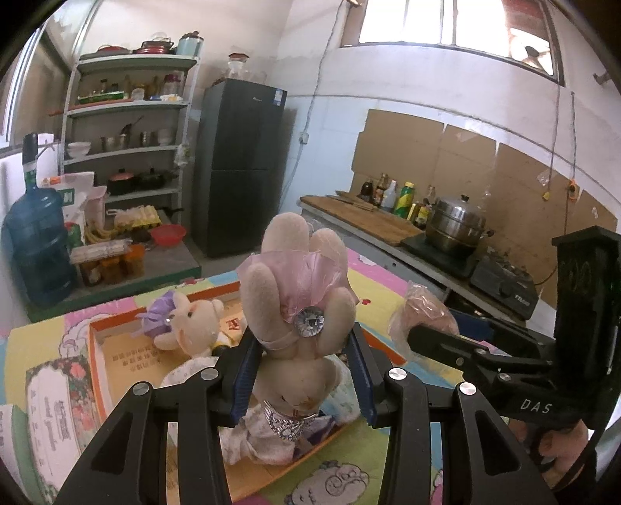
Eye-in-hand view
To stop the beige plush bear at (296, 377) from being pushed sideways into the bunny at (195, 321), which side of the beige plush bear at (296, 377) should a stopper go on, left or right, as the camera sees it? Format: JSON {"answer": "left"}
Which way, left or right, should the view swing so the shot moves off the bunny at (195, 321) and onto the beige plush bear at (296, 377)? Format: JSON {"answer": "right"}
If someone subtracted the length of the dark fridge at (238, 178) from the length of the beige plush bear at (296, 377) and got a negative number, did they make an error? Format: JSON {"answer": "no"}
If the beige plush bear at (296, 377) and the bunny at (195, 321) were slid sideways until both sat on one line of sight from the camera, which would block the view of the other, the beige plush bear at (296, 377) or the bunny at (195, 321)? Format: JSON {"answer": "the beige plush bear"}
